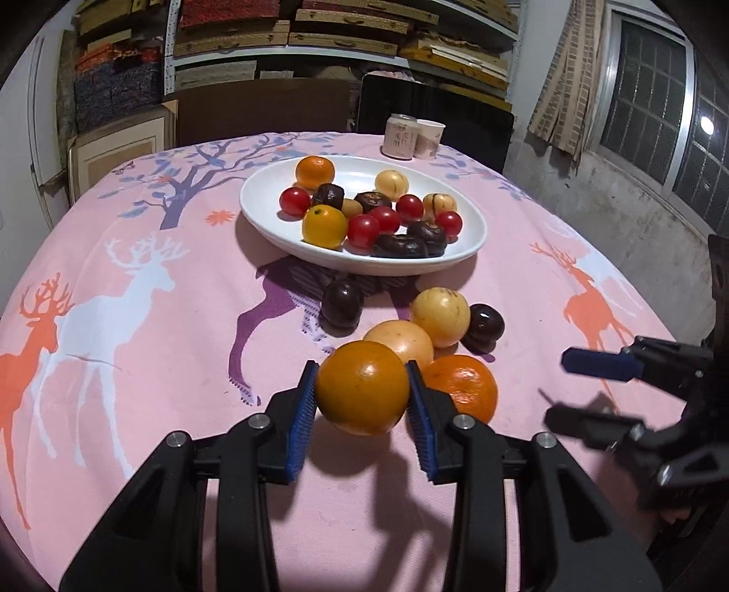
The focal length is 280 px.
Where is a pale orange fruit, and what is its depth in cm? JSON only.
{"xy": [403, 342], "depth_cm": 15.3}
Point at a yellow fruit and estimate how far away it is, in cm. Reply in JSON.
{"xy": [440, 317], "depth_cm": 16.7}
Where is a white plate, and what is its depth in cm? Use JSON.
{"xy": [264, 200], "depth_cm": 27.3}
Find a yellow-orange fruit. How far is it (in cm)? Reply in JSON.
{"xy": [363, 395], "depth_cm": 9.2}
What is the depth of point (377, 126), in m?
1.168
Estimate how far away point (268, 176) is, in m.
0.292
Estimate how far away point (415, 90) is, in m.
1.072
